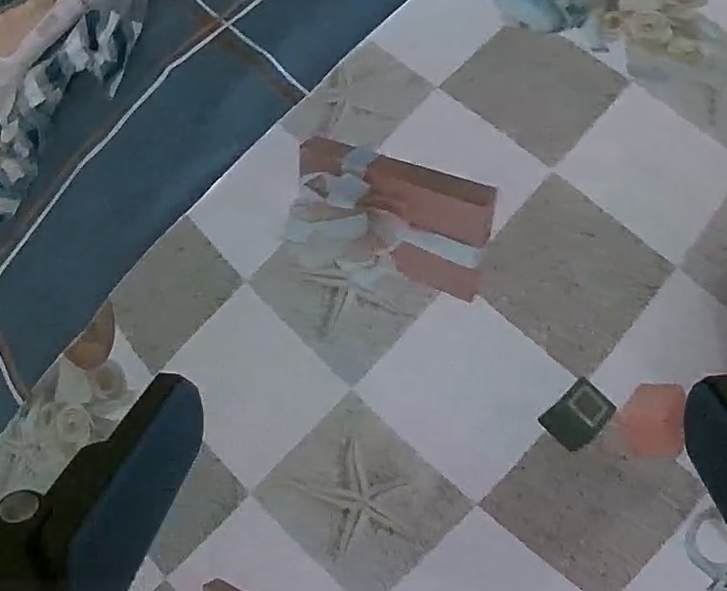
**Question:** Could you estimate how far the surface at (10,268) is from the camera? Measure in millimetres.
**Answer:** Looks like 288 mm.

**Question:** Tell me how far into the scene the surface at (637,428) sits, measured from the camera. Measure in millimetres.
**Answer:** Approximately 202 mm.

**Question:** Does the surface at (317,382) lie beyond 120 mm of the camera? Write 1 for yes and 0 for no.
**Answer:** 1

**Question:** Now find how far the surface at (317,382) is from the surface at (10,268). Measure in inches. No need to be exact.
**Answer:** Roughly 7 in in a straight line.

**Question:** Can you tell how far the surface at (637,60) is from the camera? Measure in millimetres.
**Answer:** 237 mm.

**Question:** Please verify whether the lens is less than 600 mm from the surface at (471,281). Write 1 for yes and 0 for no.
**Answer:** 1

